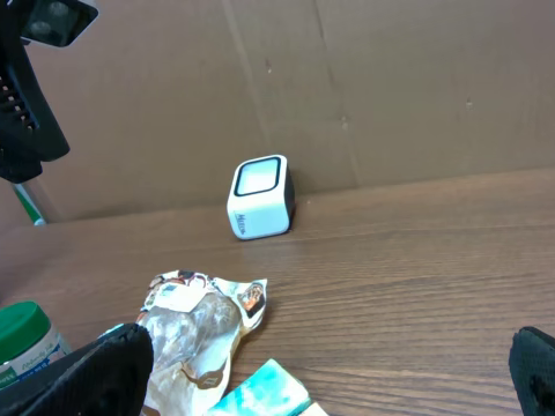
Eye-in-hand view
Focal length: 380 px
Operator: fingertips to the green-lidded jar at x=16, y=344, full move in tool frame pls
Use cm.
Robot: Left: 28.1cm, then down: 17.7cm, then forward: 17.4cm.
